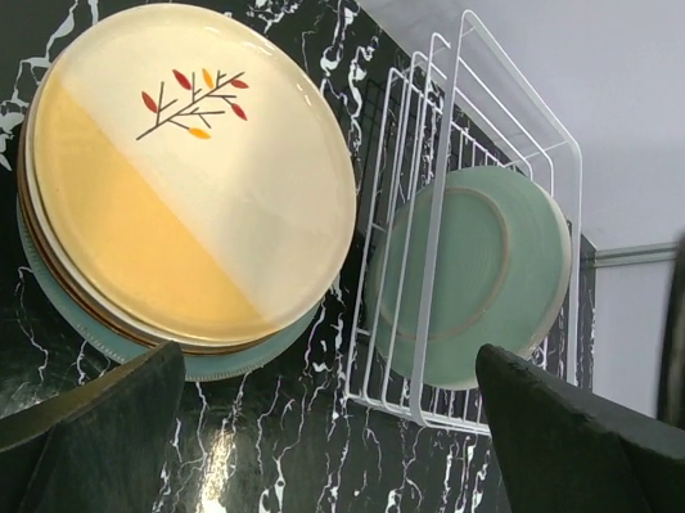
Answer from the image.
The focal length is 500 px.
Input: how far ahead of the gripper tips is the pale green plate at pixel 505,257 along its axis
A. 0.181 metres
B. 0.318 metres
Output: A
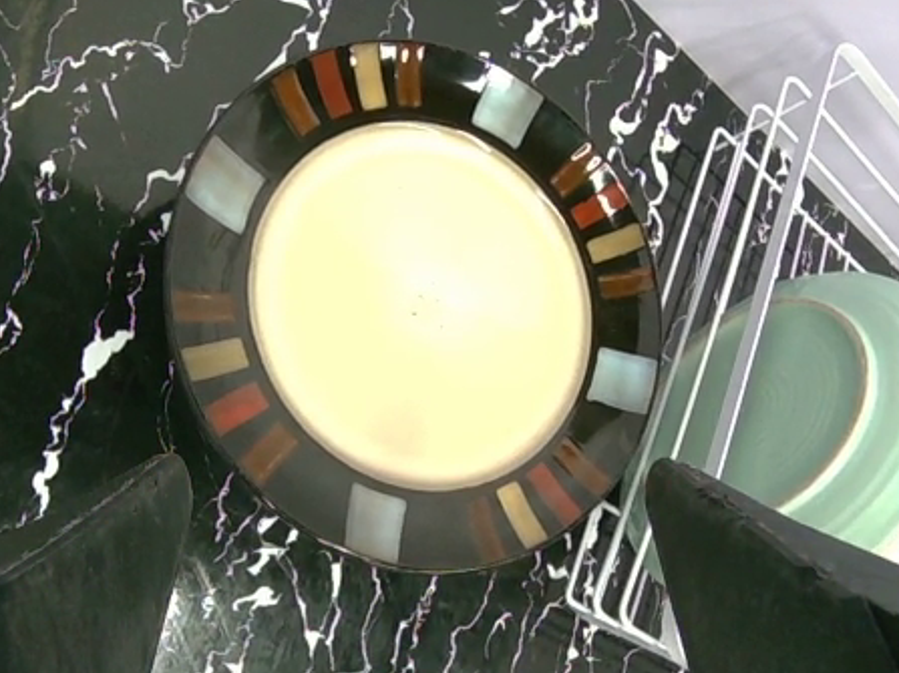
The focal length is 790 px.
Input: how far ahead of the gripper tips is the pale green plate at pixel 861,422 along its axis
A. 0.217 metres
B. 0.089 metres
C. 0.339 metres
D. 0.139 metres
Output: D
